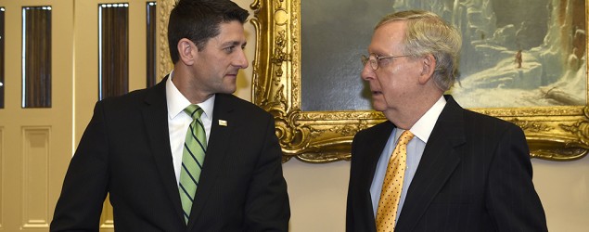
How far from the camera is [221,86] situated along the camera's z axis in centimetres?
289

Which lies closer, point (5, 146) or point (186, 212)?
point (186, 212)

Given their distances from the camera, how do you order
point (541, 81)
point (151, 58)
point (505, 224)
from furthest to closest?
point (151, 58)
point (541, 81)
point (505, 224)

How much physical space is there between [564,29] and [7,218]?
3.89 metres

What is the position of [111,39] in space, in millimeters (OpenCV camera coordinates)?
(-1267, -531, 5160)

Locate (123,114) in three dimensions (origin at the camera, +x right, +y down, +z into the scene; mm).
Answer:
(-654, -5, 2852)

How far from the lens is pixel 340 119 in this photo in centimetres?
412

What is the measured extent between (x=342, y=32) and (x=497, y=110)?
942 millimetres

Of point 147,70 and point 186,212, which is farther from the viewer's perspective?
point 147,70

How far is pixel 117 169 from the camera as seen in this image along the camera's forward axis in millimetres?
2779

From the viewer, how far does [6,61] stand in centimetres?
528

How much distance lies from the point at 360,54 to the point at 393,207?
175 centimetres

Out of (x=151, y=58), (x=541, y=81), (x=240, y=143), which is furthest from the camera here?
(x=151, y=58)

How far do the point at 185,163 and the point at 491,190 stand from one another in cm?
111

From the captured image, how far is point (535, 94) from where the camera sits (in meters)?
3.97

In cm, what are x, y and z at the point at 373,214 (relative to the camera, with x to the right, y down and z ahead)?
(27, 34, 254)

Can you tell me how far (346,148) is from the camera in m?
4.12

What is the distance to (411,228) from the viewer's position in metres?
2.42

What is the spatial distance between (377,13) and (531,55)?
2.78 ft

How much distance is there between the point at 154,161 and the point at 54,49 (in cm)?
277

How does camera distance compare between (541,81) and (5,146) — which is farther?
(5,146)

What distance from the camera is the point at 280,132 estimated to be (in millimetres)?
4160

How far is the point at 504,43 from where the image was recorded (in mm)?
3992
